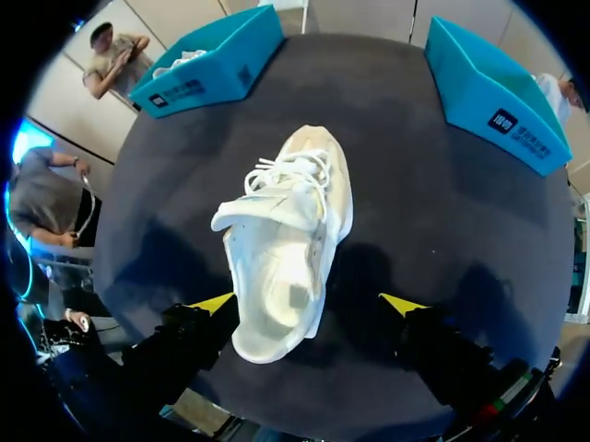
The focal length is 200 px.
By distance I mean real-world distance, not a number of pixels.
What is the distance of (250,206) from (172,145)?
0.423 metres

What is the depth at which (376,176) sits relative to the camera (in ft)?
0.863

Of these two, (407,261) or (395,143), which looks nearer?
(407,261)

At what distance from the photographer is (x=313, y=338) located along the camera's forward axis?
240 millimetres

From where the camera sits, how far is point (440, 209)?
240 mm

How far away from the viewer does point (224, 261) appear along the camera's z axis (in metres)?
0.279

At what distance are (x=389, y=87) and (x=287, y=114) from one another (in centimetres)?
21.4

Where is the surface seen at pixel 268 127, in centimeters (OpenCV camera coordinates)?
(-7.0, -17.6, 30.7)

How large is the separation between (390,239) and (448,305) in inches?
5.56

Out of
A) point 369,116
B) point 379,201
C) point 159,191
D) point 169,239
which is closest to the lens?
point 379,201

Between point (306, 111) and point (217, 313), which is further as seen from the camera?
point (306, 111)

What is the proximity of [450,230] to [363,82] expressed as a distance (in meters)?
0.316

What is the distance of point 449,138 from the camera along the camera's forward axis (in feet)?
0.828

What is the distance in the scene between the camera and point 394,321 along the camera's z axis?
8.2 centimetres

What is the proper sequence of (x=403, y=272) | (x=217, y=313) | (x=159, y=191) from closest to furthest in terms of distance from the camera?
(x=217, y=313)
(x=403, y=272)
(x=159, y=191)

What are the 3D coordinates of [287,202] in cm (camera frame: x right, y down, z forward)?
(-1.3, -1.5, 11.9)

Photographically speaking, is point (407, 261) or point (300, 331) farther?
point (407, 261)

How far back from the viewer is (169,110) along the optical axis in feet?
1.190

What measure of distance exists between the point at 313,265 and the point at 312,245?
1.7 centimetres

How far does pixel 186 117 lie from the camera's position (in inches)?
14.22

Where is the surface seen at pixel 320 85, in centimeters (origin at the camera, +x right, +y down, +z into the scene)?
(2.4, -27.9, 30.8)

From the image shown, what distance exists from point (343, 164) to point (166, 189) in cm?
36.2
